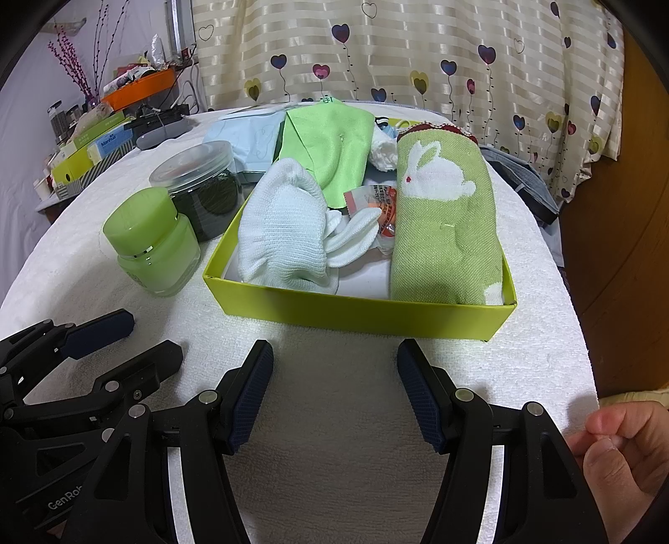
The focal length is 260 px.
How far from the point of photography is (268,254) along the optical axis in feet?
0.361

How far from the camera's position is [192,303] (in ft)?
0.472

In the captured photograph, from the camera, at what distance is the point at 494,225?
0.105m

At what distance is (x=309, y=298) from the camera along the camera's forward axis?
0.109 m

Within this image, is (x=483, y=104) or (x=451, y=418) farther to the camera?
(x=483, y=104)

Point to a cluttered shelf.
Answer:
(104, 125)

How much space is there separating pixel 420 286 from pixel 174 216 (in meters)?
0.144

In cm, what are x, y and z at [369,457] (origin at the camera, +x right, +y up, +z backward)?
(1.5, -7.4, -8.9)

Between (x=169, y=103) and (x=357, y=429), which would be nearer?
(x=357, y=429)

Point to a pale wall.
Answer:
[25, 104]

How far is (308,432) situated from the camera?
9.7 cm

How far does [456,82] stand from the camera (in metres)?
0.491

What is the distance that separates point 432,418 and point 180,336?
135 millimetres

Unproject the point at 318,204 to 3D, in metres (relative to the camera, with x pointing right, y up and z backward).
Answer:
(-0.006, 0.034, -0.111)

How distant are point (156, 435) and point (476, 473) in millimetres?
91

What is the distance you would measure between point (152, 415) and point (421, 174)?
15.6 cm

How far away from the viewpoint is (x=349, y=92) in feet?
1.997

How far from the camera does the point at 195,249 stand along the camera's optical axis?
0.158m

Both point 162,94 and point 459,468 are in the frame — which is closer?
point 459,468
